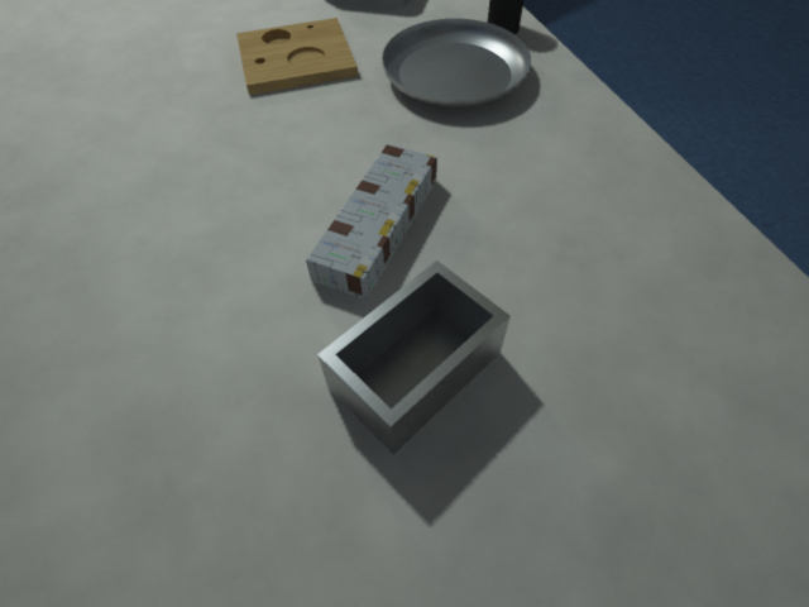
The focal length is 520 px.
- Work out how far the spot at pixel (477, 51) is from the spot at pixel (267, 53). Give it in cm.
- 24 cm
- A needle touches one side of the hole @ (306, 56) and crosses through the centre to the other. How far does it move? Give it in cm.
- 4 cm
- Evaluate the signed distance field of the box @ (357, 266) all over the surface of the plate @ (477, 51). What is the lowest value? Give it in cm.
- 9 cm
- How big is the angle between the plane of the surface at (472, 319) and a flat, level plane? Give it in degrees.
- 90 degrees
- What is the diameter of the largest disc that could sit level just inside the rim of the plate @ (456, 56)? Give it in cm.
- 16 cm
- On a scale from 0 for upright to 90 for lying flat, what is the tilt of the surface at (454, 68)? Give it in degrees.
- 90 degrees
